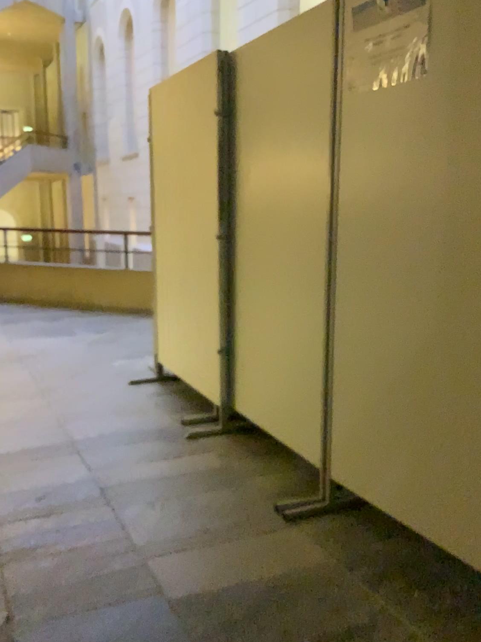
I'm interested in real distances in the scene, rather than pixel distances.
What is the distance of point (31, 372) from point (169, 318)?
3.86 ft

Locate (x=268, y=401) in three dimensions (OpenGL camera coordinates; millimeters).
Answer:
(132, -382, -3249)

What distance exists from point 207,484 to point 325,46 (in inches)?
72.1

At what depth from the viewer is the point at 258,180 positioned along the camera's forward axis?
125 inches

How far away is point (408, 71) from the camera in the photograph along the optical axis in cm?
214

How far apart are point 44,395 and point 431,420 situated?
9.42 feet

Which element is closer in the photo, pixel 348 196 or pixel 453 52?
pixel 453 52

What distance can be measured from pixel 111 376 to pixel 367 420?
8.90 feet

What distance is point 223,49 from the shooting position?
3487 millimetres

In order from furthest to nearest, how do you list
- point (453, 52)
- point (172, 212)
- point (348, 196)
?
1. point (172, 212)
2. point (348, 196)
3. point (453, 52)

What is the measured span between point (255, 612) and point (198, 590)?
0.71ft

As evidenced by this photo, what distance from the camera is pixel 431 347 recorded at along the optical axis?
6.97 feet

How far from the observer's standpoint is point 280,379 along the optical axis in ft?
10.2

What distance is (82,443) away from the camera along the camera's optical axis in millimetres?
3494

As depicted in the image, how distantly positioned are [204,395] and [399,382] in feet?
5.97

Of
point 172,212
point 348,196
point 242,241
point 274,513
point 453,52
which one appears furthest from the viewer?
point 172,212

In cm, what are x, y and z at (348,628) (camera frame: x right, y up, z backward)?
(31, -88, -195)

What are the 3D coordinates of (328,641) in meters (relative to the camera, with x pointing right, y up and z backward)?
(0.25, -0.89, -1.88)

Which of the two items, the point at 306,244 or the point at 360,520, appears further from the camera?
the point at 306,244

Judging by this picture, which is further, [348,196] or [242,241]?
[242,241]

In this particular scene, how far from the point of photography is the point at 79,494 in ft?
9.43

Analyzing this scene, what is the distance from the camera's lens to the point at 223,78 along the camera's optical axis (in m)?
3.43

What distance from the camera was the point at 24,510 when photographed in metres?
2.73
